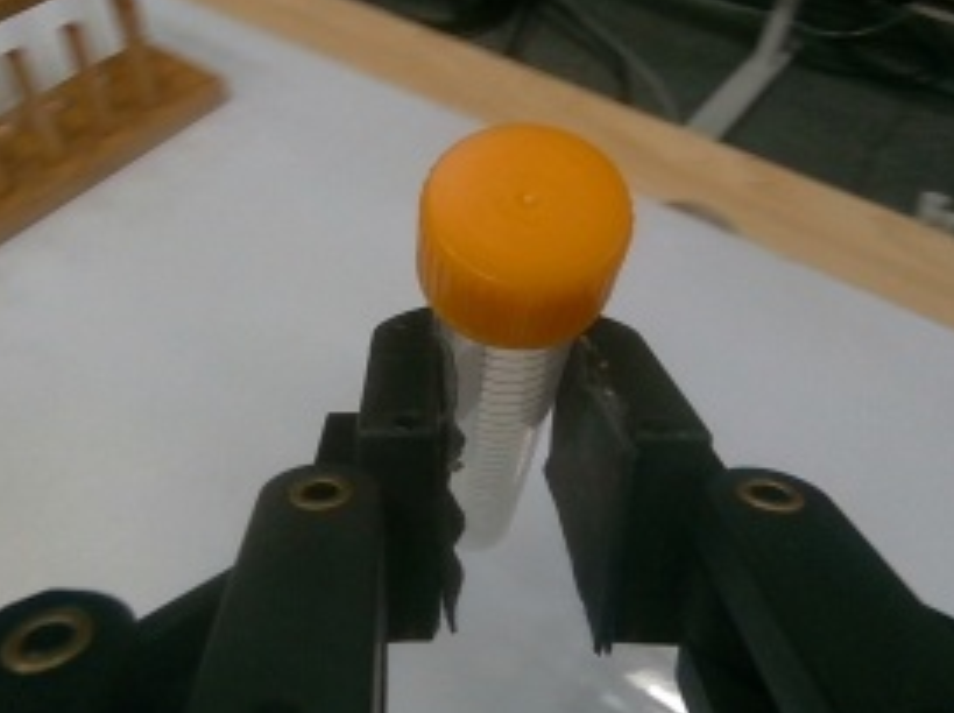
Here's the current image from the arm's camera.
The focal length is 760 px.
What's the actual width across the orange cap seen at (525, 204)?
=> The estimated width of the orange cap seen at (525, 204) is 17 millimeters.
